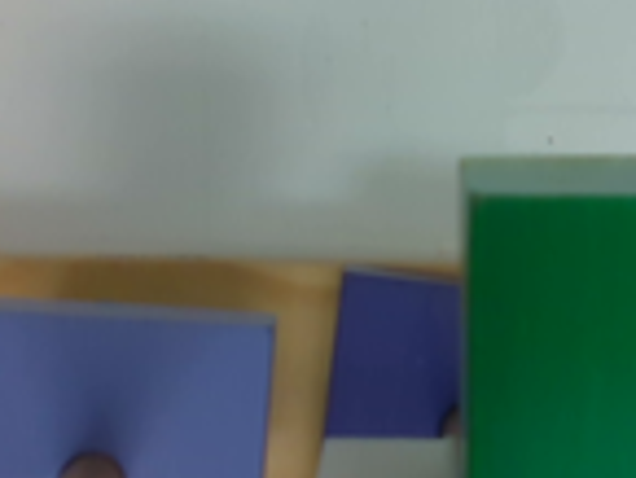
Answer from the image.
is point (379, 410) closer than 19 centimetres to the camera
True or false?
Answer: false
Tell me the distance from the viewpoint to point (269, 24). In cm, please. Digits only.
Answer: 40.1
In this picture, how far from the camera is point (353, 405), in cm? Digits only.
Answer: 37.9
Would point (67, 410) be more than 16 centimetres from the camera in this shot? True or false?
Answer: true
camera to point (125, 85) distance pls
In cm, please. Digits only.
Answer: 40.4
